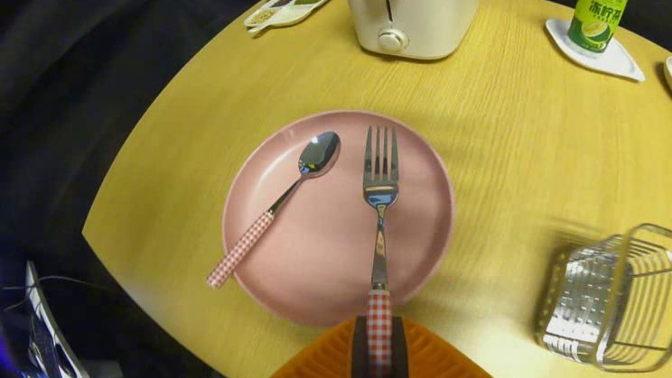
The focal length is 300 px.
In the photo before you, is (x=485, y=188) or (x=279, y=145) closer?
(x=485, y=188)

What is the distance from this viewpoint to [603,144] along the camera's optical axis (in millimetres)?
207

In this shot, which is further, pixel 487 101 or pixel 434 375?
pixel 487 101

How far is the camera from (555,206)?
8.03 inches

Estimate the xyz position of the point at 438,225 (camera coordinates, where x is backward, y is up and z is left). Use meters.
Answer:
(-0.219, -0.032, -0.079)

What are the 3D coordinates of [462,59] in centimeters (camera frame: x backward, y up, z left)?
(-30.4, 18.4, -14.4)

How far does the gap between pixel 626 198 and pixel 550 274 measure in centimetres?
12.4

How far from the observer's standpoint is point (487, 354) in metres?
0.173

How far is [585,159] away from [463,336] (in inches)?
8.76

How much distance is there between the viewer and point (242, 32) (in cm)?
50.5

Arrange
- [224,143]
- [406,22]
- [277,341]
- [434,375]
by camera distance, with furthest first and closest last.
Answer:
[224,143] → [406,22] → [277,341] → [434,375]

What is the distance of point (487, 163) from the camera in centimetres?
24.1

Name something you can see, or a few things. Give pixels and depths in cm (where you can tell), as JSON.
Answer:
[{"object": "round wooden table", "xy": [520, 143], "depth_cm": 23.8}, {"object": "green-labelled bottle", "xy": [597, 6]}, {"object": "small divided dish", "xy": [291, 6], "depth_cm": 45.9}, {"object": "white coaster", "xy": [616, 64]}]

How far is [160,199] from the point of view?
0.348 meters

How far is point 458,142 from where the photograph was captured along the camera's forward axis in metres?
0.258

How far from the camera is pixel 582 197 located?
0.198 metres

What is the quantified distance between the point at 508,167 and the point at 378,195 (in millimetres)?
124

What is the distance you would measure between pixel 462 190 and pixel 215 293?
265 millimetres
